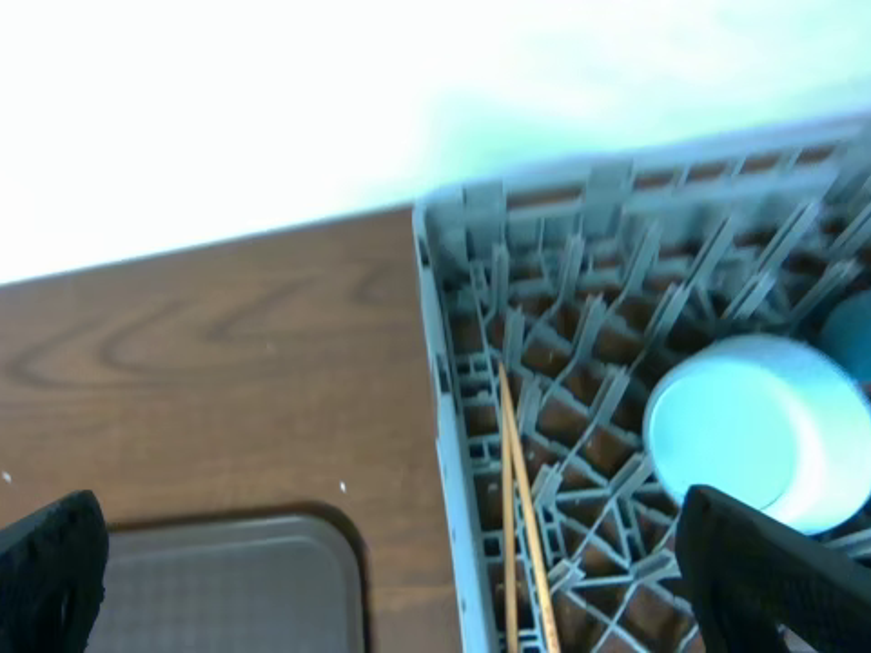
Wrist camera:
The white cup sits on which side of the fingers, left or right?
I'd say right.

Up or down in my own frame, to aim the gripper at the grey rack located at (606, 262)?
In the end effector's frame, the vertical direction toward the grey rack located at (606, 262) is down.

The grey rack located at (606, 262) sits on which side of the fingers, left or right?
I'd say right.

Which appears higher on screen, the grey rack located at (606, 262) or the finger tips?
The grey rack located at (606, 262) is higher in the image.

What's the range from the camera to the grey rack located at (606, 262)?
The camera is 0.49m from the grey rack located at (606, 262).

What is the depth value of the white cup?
It's about 0.31m away.

